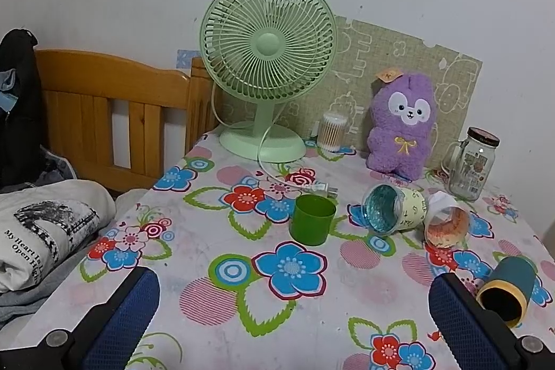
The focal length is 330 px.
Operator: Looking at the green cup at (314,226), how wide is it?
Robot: 0.048 metres.
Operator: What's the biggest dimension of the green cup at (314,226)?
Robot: 0.068 metres.
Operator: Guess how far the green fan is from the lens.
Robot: 0.455 metres.
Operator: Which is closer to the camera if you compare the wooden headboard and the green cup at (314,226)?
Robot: The green cup.
